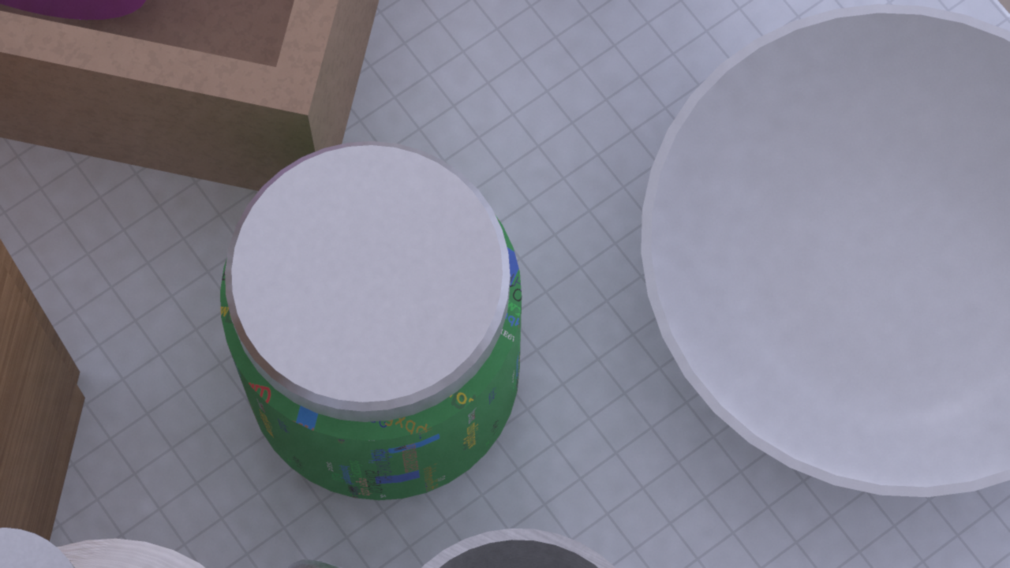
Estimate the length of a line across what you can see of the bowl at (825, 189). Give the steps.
Actual span ≈ 14.8 cm
Endpoints: (825, 12), (825, 481)
Span in pixels = 481 - 12 = 469 px
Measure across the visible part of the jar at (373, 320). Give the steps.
Actual span ≈ 8.3 cm
Endpoints: (222, 320), (521, 320)
Span in pixels = 521 - 222 = 299 px
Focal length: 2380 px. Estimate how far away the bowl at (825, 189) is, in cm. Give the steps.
Distance = focal length × actual span / span in pixels = 2380 × 14.8 / 469 = 75.1 cm
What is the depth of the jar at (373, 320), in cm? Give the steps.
Distance = focal length × actual span / span in pixels = 2380 × 8.3 / 299 = 66.1 cm
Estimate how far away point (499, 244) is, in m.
0.65
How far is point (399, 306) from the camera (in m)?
0.64
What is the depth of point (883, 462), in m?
0.71
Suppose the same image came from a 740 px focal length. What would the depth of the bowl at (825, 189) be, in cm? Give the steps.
Distance = focal length × actual span / span in pixels = 740 × 14.8 / 469 = 23.4 cm
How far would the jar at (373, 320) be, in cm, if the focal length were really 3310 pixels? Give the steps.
Distance = focal length × actual span / span in pixels = 3310 × 8.3 / 299 = 91.9 cm
